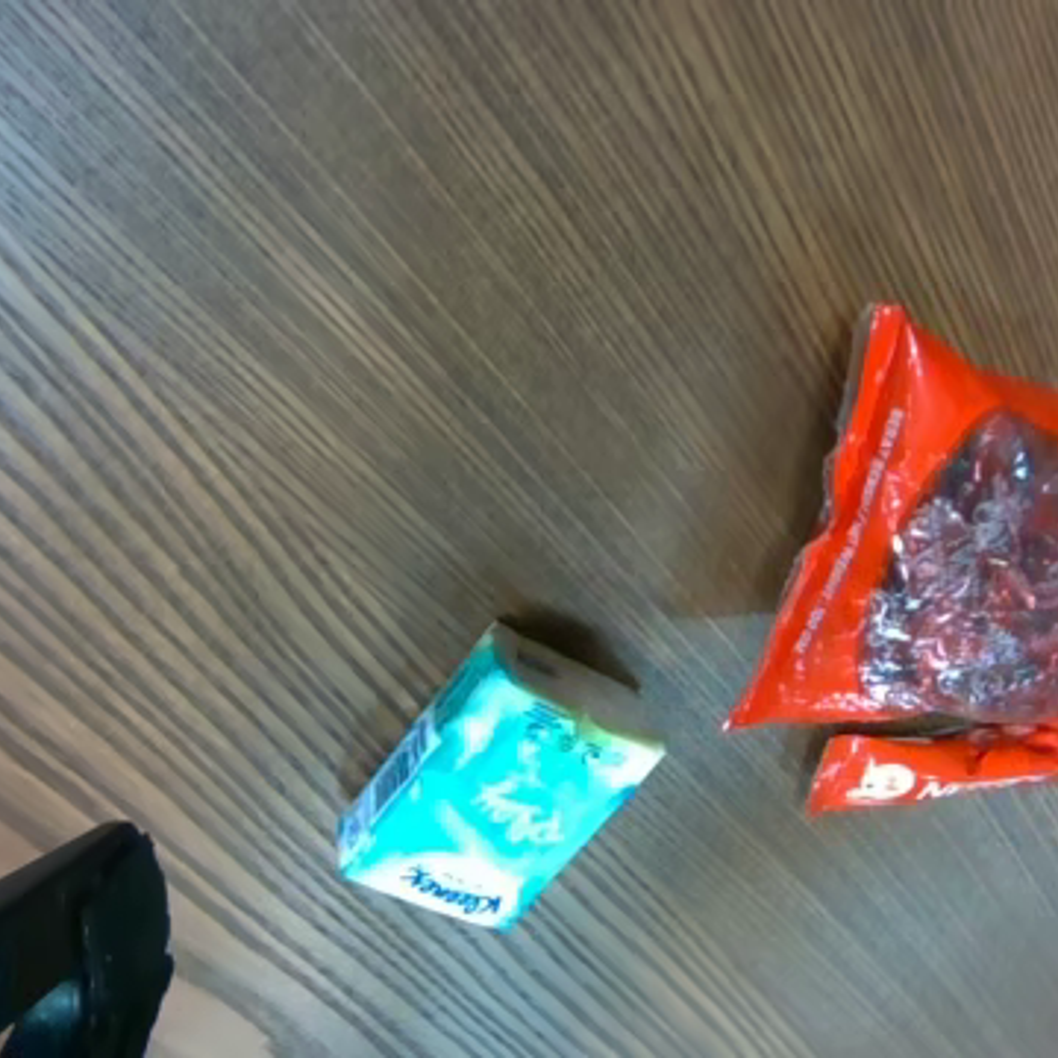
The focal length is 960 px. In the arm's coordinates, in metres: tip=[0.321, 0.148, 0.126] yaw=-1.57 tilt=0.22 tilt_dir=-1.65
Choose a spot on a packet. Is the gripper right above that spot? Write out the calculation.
Packet: pixel (506, 777)
Spot straight below the gripper: (500, 405)
Gap right in the image ≈ -0.005 m
Gap up in the image ≈ -0.086 m
Image right, in the arm's axes = (cos(yaw), sin(yaw)) = (cos(-1.57), sin(-1.57)) = (0.001, -1.000)
Image up, in the arm's axes = (-sin(yaw), cos(yaw)) = (1.000, 0.001)
Move = gap right × image right + gap up × image up = -0.005 × (0.001, -1.000) + (-0.086) × (1.000, 0.001) = (-0.086, 0.005) m
Goal = tip + move = (0.321, 0.148) + (-0.086, 0.005) = (0.235, 0.153) m
Distance to move = √((-0.086)² + 0.005²) = 0.086 m
Lined up (within 0.02 m)? 0.086 ≥ 0.02, so no
